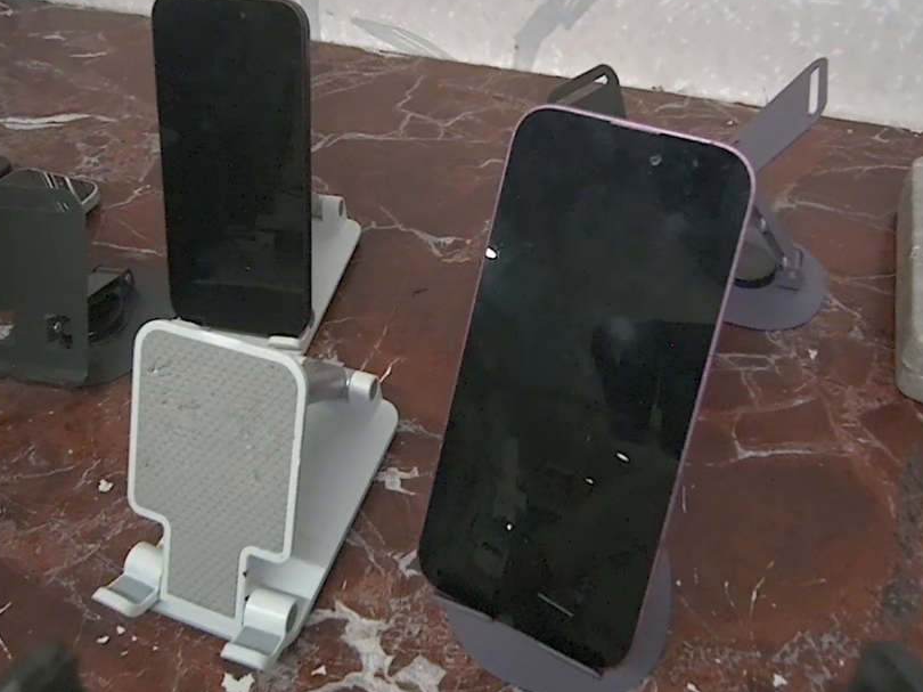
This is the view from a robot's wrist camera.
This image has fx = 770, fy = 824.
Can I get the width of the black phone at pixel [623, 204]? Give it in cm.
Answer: Measured across, the black phone at pixel [623, 204] comes to 6.9 cm.
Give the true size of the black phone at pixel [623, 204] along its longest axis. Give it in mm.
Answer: Based on the photo, the length of the black phone at pixel [623, 204] is estimated at 144 mm.
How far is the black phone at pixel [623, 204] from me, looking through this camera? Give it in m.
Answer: In camera coordinates, the black phone at pixel [623, 204] has a depth of 0.218 m.
